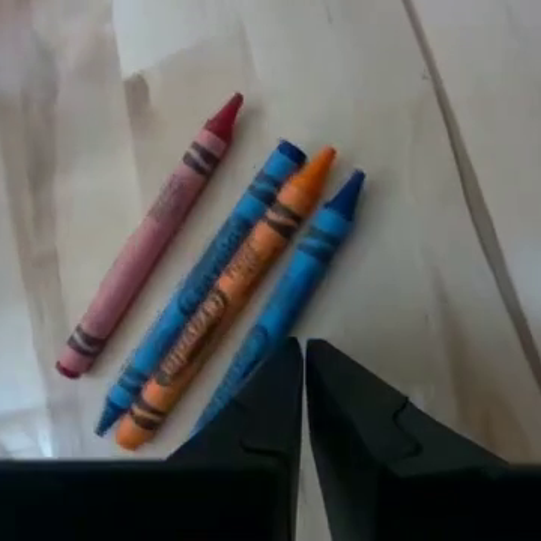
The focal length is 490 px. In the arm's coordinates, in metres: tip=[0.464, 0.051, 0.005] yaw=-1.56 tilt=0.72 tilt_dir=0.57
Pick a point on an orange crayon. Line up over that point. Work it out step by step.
Orange crayon: at (274, 232)
Spot straight below the gripper: (314, 361)
Error right in the image ~ -0.006 m
Error up in the image ~ 0.030 m
Image right, in the arm's axes = (cos(yaw), sin(yaw)) = (cos(-1.56), sin(-1.56)) = (0.011, -1.000)
Image up, in the arm's axes = (-sin(yaw), cos(yaw)) = (1.000, 0.011)
Move = error right * image right + error up * image up = -0.006 * (0.011, -1.000) + 0.030 * (1.000, 0.011) = (0.030, 0.006) m
New position = tip + move = (0.464, 0.051) + (0.030, 0.006) = (0.494, 0.057) m
Length of the move = sqrt(0.030**2 + 0.006**2) = 0.031 m
Lined up before moving (within 0.02 m)? 0.031 >= 0.02, so no
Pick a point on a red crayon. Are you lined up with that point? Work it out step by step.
Red crayon: at (146, 242)
Spot straight below the gripper: (314, 361)
Error right in the image ~ -0.045 m
Error up in the image ~ 0.033 m
Image right, in the arm's axes = (cos(yaw), sin(yaw)) = (cos(-1.56), sin(-1.56)) = (0.011, -1.000)
Image up, in the arm's axes = (-sin(yaw), cos(yaw)) = (1.000, 0.011)
Move = error right * image right + error up * image up = -0.045 * (0.011, -1.000) + 0.033 * (1.000, 0.011) = (0.033, 0.045) m
New position = tip + move = (0.464, 0.051) + (0.033, 0.045) = (0.497, 0.096) m
Length of the move = sqrt(0.033**2 + 0.045**2) = 0.056 m
Lined up (within 0.02 m)? 0.056 >= 0.02, so no
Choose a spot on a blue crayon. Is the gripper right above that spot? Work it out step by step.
Blue crayon: at (287, 158)
Spot straight below the gripper: (314, 361)
Error right in the image ~ -0.001 m
Error up in the image ~ 0.048 m
Image right, in the arm's axes = (cos(yaw), sin(yaw)) = (cos(-1.56), sin(-1.56)) = (0.011, -1.000)
Image up, in the arm's axes = (-sin(yaw), cos(yaw)) = (1.000, 0.011)
Move = error right * image right + error up * image up = -0.001 * (0.011, -1.000) + 0.048 * (1.000, 0.011) = (0.048, 0.002) m
New position = tip + move = (0.464, 0.051) + (0.048, 0.002) = (0.512, 0.053) m
Length of the move = sqrt(0.048**2 + 0.002**2) = 0.048 m
Lined up (within 0.02 m)? 0.048 >= 0.02, so no
